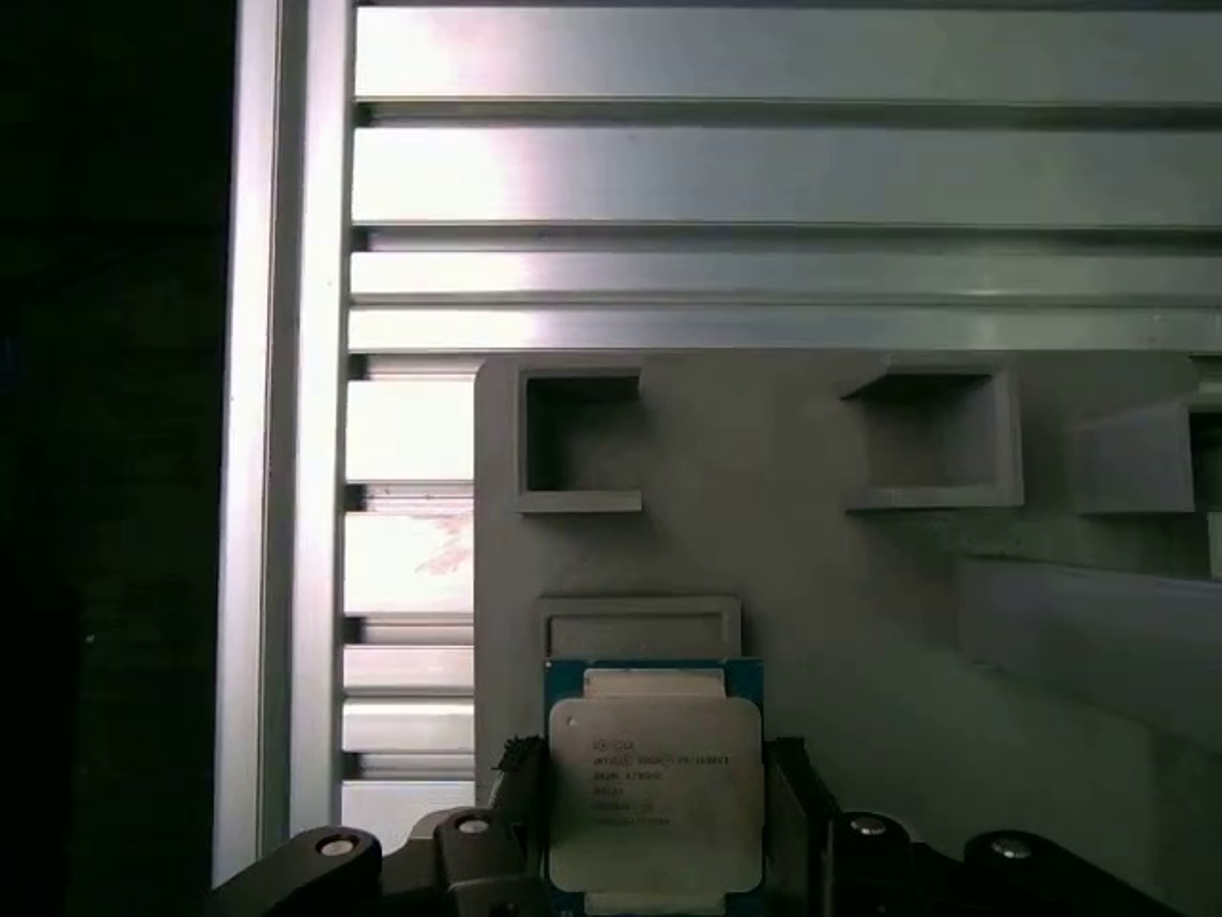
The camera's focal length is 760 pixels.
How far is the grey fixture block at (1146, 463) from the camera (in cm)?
19.9
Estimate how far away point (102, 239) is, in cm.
106.0
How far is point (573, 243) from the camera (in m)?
0.234
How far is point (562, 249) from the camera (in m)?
0.234
